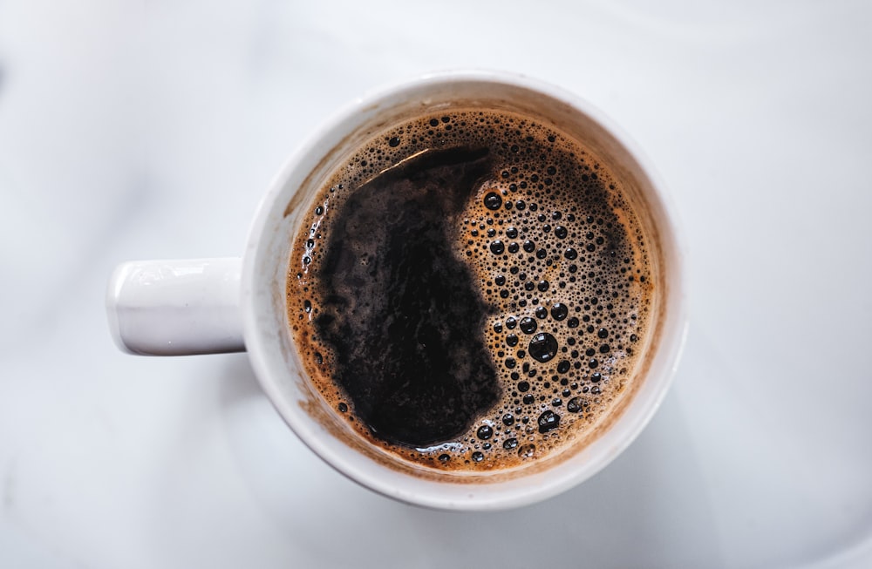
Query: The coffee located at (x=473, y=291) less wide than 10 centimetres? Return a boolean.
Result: true
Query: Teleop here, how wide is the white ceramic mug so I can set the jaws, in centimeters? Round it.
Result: 8
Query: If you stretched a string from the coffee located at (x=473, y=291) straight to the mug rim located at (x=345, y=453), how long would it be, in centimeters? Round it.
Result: 4
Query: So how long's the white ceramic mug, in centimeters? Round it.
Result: 11
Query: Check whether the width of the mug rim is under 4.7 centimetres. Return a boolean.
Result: false
